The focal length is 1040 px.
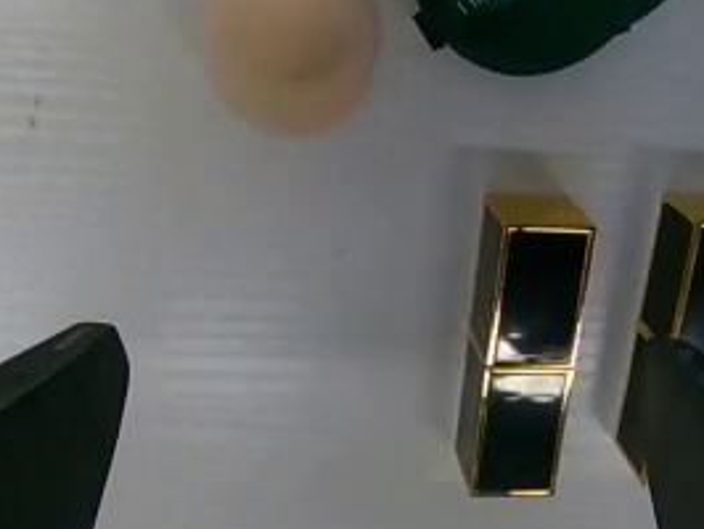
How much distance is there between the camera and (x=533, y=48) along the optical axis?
0.752ft

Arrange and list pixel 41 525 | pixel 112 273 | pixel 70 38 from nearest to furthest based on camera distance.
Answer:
pixel 41 525
pixel 70 38
pixel 112 273

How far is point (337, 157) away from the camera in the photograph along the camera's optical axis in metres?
0.249

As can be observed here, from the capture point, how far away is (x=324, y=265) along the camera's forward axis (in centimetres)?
25.9

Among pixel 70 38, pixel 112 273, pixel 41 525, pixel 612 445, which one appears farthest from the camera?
pixel 612 445

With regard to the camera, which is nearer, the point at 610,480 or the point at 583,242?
the point at 583,242

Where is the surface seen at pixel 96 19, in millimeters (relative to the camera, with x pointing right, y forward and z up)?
(-56, 232, 54)

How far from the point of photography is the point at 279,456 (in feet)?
0.908

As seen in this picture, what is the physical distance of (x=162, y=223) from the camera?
25.1 centimetres

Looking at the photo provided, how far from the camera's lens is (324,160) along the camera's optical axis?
249 mm

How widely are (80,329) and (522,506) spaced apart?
17.7 centimetres

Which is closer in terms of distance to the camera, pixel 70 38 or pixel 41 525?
pixel 41 525

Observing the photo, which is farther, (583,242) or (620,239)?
(620,239)

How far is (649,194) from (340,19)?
0.304ft

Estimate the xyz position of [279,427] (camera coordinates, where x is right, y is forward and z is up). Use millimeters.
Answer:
(-19, 274, -42)

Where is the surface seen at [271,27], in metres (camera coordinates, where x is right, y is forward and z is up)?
(-0.017, 0.226, 0.051)

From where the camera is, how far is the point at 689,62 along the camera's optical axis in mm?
248

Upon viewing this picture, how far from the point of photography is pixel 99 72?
237 millimetres

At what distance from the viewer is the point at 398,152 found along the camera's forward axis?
250 mm

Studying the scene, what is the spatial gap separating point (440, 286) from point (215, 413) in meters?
0.066

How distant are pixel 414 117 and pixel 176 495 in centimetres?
11.8

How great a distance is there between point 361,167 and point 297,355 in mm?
52

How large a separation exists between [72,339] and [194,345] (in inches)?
4.79
